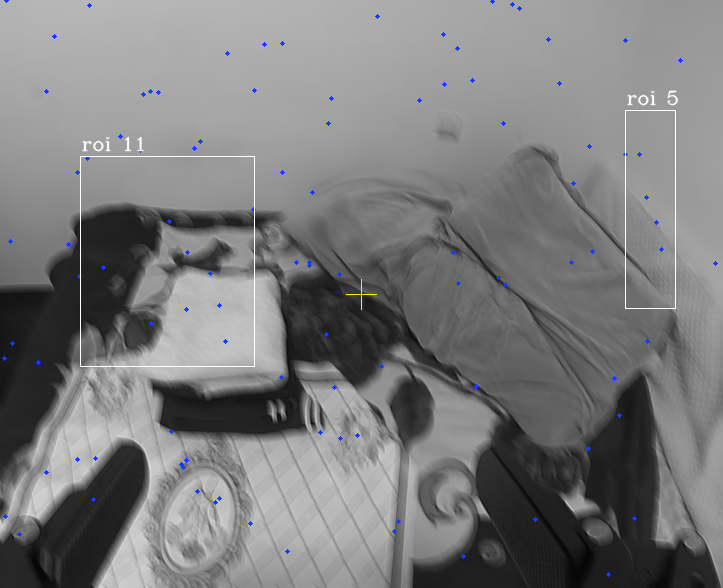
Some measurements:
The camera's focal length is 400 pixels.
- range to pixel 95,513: 7 cm
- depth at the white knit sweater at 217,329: 67 cm
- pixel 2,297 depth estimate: 123 cm
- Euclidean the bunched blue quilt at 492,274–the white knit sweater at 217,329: 61 cm
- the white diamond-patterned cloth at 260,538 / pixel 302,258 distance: 76 cm
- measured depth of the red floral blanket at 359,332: 94 cm
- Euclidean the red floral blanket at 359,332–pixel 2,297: 162 cm
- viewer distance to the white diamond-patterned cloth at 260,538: 56 cm
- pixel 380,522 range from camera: 62 cm
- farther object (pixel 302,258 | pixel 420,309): pixel 302,258
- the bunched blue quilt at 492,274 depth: 89 cm
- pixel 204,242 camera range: 111 cm
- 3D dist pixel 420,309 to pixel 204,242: 66 cm
